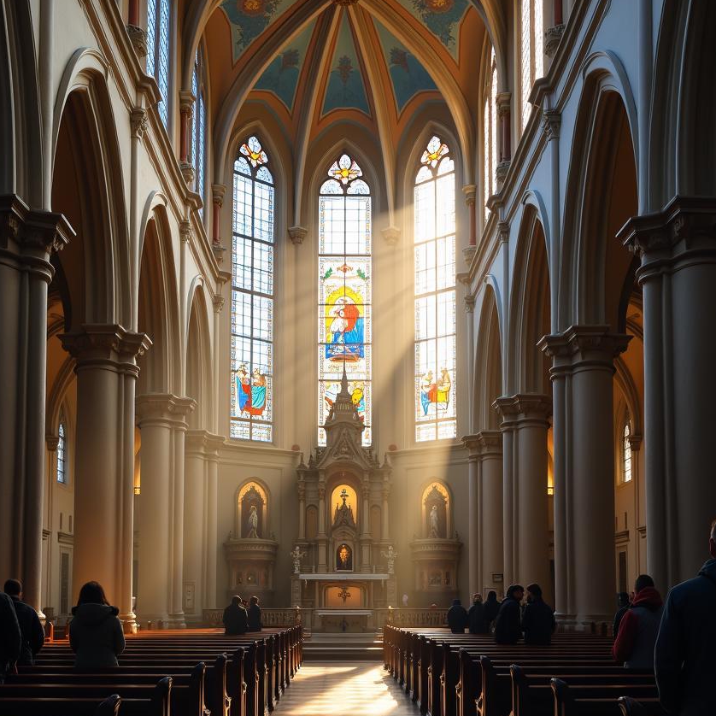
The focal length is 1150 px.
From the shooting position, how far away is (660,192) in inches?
561

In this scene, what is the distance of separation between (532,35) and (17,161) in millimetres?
14487

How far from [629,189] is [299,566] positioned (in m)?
19.8

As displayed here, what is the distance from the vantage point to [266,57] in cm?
3430

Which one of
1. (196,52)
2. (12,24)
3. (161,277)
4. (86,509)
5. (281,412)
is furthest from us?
(281,412)

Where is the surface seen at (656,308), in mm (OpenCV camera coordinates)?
(3621, -596, 13930)

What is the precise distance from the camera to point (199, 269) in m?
30.7

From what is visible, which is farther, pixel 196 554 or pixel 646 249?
pixel 196 554

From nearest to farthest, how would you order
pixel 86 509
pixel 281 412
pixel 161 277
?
1. pixel 86 509
2. pixel 161 277
3. pixel 281 412

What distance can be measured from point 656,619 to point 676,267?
5811 mm

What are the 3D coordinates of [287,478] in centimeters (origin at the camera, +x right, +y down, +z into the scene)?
(-230, 395, 3741)

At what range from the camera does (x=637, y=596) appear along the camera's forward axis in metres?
9.12

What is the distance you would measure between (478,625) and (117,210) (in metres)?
10.0

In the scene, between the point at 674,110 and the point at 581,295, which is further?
the point at 581,295

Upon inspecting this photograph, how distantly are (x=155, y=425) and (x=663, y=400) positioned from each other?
15135mm

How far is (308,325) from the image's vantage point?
39.3 metres

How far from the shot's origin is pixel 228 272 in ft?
115

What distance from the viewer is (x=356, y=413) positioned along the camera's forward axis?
1448 inches

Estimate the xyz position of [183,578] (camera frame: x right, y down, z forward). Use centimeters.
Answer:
(-481, 608, 3146)

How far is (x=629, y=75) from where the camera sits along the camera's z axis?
16.0m

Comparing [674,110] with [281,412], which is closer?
[674,110]

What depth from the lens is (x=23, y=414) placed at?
1352cm

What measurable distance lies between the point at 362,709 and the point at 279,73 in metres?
26.3
